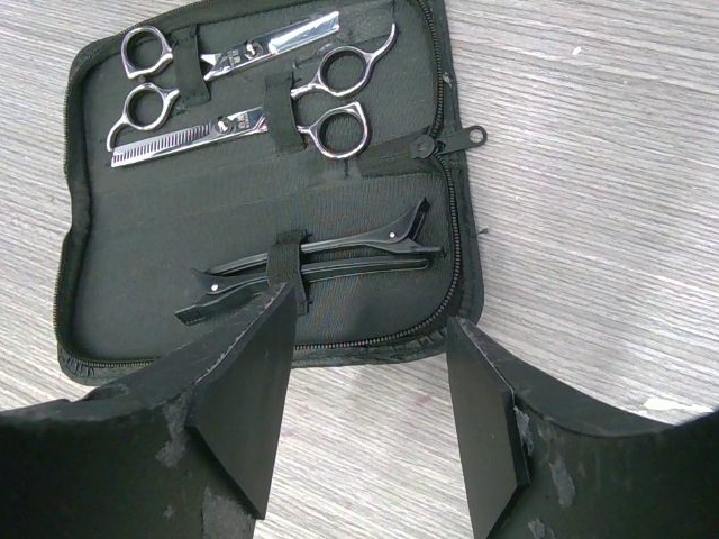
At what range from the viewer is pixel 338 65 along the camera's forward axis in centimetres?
24.5

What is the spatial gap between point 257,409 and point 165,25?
0.241 meters

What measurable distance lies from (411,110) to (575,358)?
0.456 feet

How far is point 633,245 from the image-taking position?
0.211 meters

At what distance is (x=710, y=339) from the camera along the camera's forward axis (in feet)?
0.663

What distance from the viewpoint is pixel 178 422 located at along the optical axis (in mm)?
70

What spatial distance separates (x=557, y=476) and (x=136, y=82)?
290mm

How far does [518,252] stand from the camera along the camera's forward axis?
22.3cm

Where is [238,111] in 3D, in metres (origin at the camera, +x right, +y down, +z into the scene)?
(-0.063, -0.082, 0.254)

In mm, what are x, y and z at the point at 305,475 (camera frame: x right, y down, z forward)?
(-27, 104, 244)

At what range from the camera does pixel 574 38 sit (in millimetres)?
221

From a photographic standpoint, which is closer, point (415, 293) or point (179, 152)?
point (415, 293)

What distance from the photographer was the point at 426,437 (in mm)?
230

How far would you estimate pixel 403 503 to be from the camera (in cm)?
23.1

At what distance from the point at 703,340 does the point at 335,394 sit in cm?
16.8

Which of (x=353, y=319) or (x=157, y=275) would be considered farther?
(x=157, y=275)
